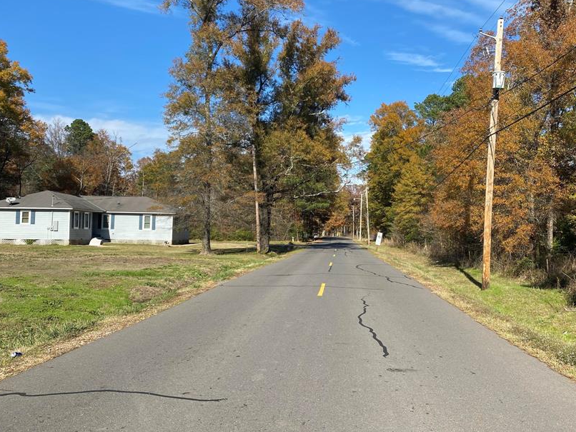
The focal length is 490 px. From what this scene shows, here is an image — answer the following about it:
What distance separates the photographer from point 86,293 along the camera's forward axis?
43.2 feet

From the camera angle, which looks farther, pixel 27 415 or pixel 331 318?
pixel 331 318

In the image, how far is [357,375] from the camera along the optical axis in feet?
20.3

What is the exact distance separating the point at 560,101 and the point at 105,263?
20573 mm

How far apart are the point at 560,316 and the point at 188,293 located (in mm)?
9865

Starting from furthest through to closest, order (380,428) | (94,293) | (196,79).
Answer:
(196,79)
(94,293)
(380,428)

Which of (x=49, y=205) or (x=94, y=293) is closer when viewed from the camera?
(x=94, y=293)

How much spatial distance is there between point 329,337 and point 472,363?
94.2 inches

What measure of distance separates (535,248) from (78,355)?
19.1m

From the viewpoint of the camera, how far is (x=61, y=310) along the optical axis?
428 inches

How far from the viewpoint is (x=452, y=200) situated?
79.0 feet

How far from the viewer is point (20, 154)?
4948 cm

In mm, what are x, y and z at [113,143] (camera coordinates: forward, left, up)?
(75401, 26142, 10898)

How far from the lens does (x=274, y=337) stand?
8.27 m

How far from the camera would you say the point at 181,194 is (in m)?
32.3

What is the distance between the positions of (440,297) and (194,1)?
25941 millimetres

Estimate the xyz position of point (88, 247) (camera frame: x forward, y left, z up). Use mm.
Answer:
(37654, 14849, -2338)

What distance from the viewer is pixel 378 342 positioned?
8.00 meters

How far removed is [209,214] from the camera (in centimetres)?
3247

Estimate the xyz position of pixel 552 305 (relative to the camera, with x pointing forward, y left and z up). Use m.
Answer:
(13.49, -7.38, -2.52)

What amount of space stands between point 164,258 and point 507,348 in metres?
23.3

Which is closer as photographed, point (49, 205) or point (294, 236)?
point (49, 205)

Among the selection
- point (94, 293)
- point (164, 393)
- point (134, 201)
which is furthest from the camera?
point (134, 201)
